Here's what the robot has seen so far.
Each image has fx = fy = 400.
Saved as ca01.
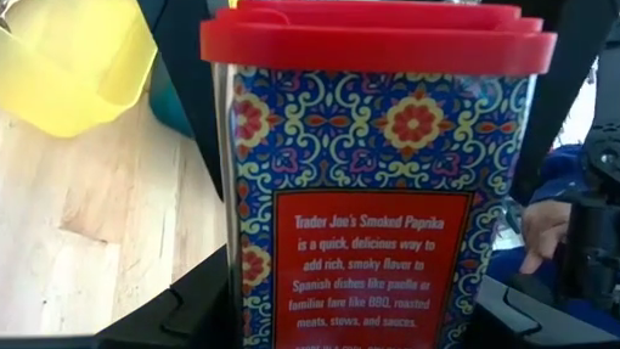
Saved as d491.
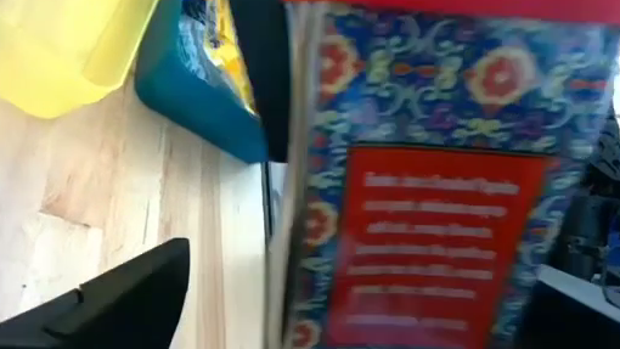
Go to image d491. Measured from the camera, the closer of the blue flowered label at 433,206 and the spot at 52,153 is the blue flowered label at 433,206.
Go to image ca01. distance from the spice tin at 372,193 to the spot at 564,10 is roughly 2.0 inches
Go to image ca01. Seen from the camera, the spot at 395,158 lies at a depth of 2.3 inches.
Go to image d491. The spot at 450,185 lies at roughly 2.4 inches from the camera.
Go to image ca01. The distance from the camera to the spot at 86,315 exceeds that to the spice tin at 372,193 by 7.1 inches.
